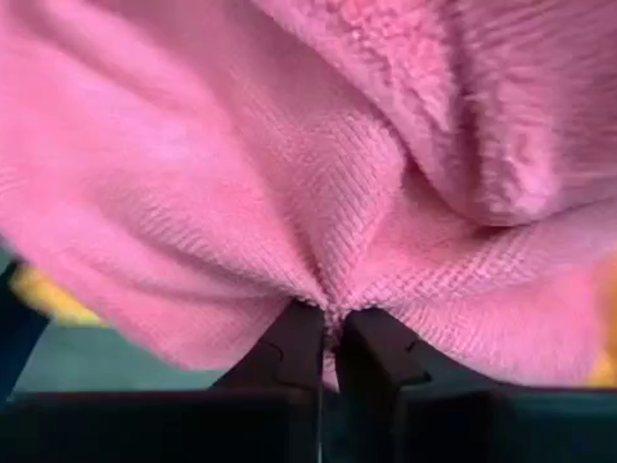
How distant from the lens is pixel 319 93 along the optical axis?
0.331 feet

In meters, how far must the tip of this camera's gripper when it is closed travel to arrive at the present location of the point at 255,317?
0.023

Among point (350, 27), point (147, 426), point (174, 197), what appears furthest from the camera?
point (174, 197)

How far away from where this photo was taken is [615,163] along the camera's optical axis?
9.5 cm

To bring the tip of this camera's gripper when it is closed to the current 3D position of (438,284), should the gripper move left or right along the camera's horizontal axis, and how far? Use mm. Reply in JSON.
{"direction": "right", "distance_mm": 24}

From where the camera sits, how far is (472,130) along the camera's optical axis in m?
0.100

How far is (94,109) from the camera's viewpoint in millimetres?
110

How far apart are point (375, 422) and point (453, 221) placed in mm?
58

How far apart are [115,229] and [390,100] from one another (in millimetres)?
81

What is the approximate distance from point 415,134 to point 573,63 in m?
0.035

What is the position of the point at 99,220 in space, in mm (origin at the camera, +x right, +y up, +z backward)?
(-59, 3, -116)

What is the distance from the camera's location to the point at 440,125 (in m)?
0.098

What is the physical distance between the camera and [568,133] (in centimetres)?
9.7

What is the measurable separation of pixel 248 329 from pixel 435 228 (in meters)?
0.058

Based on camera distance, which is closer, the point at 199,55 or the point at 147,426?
the point at 147,426

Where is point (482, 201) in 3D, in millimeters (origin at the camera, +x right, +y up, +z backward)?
(42, 7, -103)

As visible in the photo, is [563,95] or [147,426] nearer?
[147,426]

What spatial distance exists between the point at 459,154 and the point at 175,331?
92 millimetres

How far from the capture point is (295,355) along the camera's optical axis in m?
0.068

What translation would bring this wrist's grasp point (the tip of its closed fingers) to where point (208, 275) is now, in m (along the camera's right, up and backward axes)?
(-0.034, 0.007, -0.005)

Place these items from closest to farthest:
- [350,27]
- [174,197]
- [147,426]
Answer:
[147,426] < [350,27] < [174,197]

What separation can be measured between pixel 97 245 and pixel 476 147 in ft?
0.342

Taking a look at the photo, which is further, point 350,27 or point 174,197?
point 174,197

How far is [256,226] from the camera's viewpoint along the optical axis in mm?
106

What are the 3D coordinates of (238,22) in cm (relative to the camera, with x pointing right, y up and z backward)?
(-1.7, 5.0, -9.8)

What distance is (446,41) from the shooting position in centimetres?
9.3
